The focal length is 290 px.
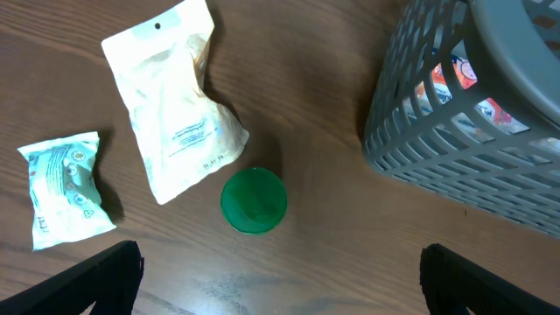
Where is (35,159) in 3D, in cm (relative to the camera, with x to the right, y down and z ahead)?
(-26.3, 0.2, 30.0)

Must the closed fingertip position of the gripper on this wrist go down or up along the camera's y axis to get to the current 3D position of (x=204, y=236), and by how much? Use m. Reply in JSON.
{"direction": "down", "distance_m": 0.061}

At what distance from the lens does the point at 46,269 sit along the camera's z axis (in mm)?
316

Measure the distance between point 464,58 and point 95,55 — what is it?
42.4cm

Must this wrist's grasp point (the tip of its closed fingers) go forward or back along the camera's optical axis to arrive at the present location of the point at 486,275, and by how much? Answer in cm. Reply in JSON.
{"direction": "back", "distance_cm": 2.5}

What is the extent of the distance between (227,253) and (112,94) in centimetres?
25.3

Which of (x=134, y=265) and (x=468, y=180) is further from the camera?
(x=468, y=180)

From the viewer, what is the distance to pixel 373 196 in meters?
0.38

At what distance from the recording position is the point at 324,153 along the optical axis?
1.251 feet

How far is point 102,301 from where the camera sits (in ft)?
0.27

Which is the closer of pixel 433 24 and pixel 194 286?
pixel 433 24

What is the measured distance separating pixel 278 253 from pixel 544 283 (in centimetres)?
35.6

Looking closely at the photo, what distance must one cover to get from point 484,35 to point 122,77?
392 millimetres

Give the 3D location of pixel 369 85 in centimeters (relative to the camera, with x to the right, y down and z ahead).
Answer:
(12.8, -10.6, 41.2)

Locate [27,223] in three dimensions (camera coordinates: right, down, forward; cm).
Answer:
(-29.3, 7.6, 32.4)

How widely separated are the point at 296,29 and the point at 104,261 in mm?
415

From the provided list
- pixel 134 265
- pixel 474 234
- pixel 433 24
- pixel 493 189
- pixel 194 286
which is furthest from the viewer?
pixel 474 234

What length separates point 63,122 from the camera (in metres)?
0.35

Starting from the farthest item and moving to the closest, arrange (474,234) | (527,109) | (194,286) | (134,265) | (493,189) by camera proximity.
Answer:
(474,234) > (194,286) > (493,189) > (527,109) > (134,265)

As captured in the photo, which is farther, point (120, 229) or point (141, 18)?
point (141, 18)

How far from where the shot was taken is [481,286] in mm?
67

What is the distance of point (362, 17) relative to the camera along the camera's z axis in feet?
1.44

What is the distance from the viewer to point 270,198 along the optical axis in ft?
0.91

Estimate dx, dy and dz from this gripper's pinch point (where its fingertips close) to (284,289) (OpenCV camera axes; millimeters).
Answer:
(5, 123, 242)

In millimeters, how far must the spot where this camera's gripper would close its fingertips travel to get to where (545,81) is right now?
116

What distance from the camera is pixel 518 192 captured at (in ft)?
0.74

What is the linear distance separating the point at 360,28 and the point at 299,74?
0.13 metres
